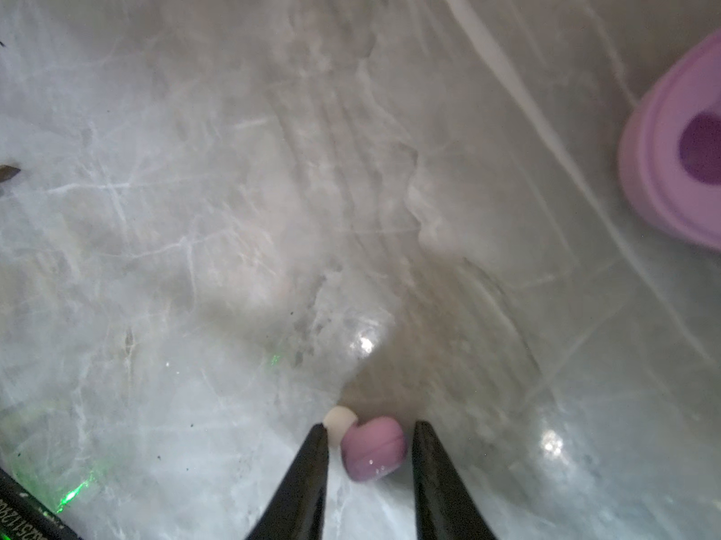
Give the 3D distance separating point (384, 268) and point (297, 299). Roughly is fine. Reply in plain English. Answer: approx 3 cm
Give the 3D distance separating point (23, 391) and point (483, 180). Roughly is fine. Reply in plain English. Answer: approx 24 cm
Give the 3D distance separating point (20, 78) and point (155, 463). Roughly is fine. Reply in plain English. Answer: approx 17 cm
